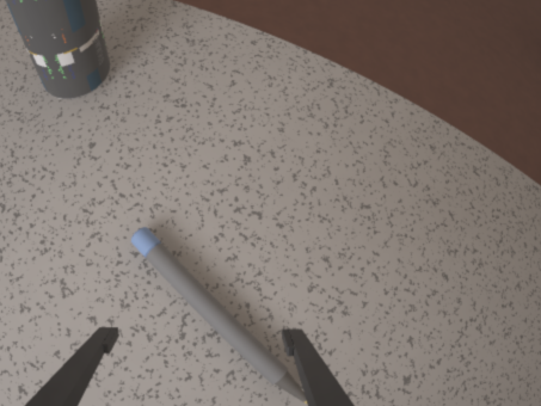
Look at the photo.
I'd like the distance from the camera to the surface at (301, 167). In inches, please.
9.6

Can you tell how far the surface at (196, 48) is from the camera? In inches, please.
10.5

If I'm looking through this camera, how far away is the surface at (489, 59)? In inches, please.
67.9

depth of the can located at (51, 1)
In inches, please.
6.0

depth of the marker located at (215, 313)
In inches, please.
7.3

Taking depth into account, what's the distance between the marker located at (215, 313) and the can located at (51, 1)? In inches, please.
7.4

